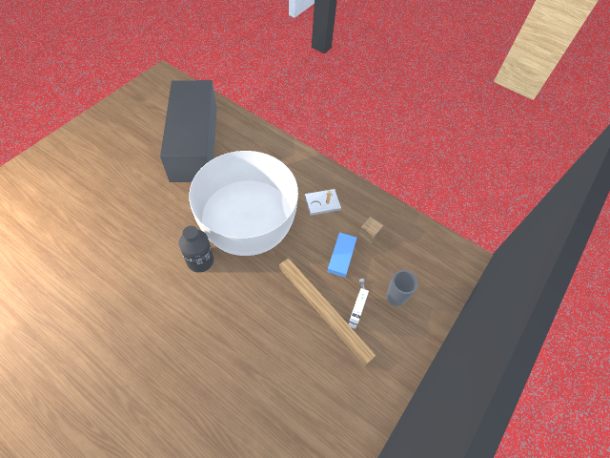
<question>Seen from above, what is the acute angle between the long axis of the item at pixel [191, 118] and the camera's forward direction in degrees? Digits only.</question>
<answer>8</answer>
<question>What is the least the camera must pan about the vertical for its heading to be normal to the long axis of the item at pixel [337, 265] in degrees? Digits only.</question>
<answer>73</answer>
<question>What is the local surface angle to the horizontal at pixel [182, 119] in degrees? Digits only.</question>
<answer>0</answer>
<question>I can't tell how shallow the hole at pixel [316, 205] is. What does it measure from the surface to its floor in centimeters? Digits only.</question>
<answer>0.6</answer>
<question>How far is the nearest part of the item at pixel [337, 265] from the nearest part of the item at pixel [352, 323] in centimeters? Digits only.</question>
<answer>5.1</answer>
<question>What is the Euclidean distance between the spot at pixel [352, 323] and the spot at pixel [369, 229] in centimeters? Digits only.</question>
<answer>22.0</answer>
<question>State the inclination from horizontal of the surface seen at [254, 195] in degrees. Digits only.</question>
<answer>0</answer>
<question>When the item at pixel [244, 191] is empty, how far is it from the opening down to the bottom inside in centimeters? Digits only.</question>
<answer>9.4</answer>
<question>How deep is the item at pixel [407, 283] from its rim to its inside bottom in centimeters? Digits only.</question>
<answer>7.4</answer>
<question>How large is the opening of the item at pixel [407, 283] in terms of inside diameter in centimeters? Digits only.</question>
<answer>4.5</answer>
